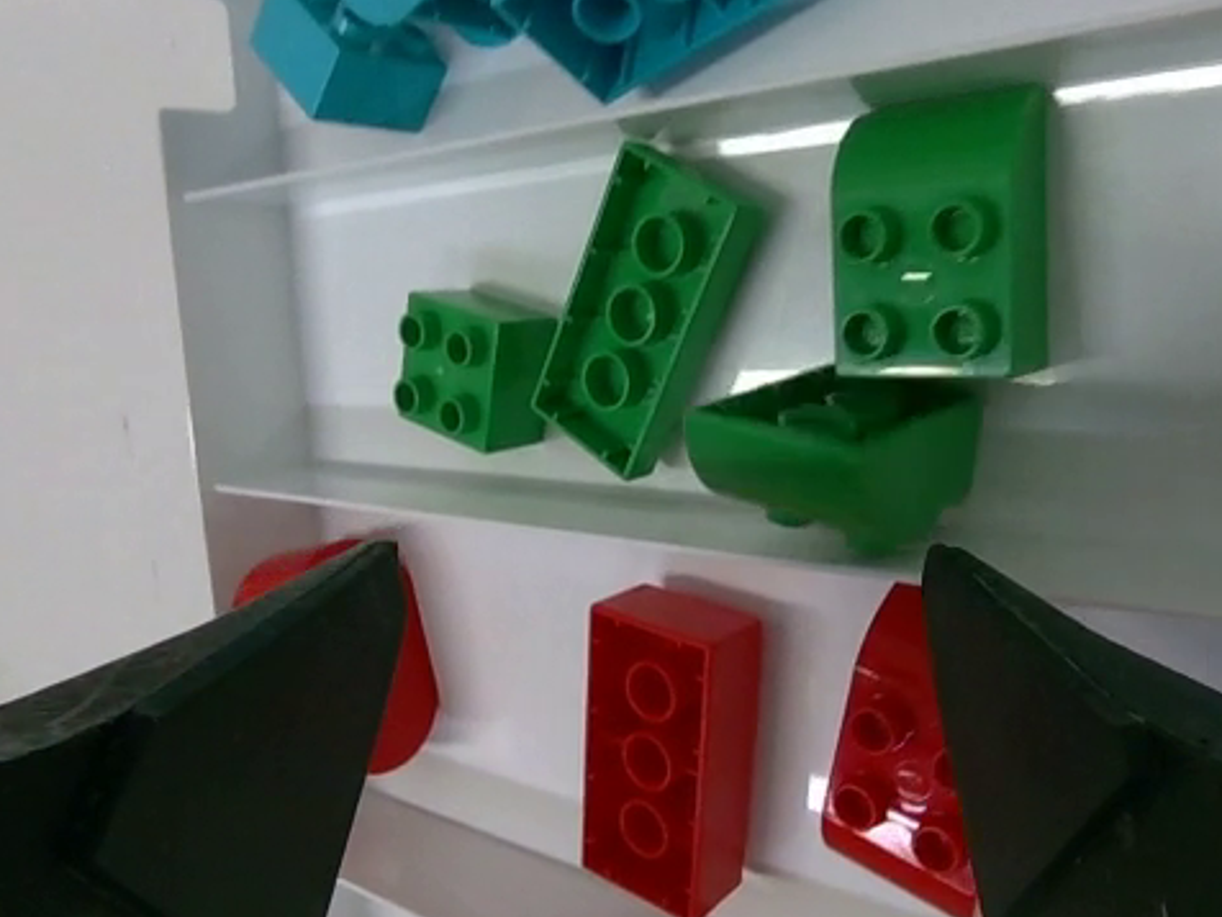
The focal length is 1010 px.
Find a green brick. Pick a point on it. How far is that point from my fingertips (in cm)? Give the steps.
Where the fingertips would meet: pixel (658, 569), depth ≈ 14.9 cm
Green brick: pixel (940, 178), depth ≈ 16.0 cm
Ahead = object depth - fingertip depth = 16.0 - 14.9 = 1.1 cm
Right of the fingertips ≈ 4.4 cm
Down from the fingertips ≈ -6.1 cm
Distance = √(ahead² + right² + down²) = √(1.1² + 4.4² + (-6.1)²) = 7.6 cm
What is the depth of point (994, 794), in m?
0.114
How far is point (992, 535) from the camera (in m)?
0.183
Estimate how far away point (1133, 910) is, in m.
0.078
